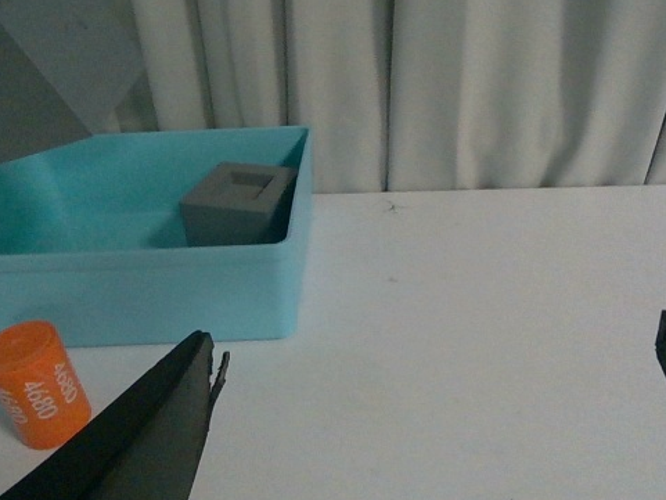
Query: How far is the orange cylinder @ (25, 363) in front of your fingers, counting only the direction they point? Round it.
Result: 18 centimetres
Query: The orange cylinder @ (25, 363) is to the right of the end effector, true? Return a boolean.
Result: False
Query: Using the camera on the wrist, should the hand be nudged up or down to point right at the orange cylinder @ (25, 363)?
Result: Down
